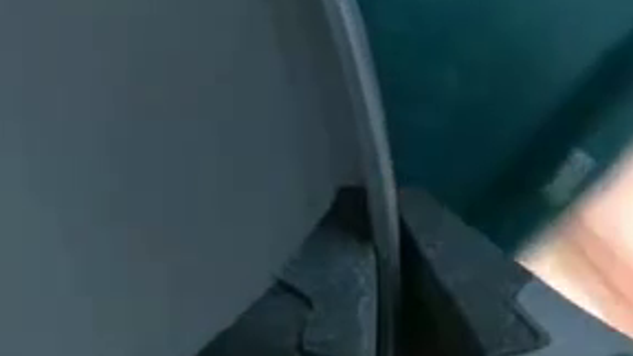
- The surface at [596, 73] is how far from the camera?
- It's roughly 170 mm from the lens.
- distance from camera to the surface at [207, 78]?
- The depth is 123 mm.
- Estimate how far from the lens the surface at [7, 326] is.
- It's roughly 160 mm from the lens.
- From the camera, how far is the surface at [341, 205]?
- It's roughly 97 mm from the lens.
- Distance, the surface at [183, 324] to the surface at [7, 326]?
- Roughly 47 mm in a straight line.
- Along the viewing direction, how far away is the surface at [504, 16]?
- Somewhere near 183 mm.
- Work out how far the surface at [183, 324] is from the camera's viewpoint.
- The surface at [183, 324] sits about 139 mm away.
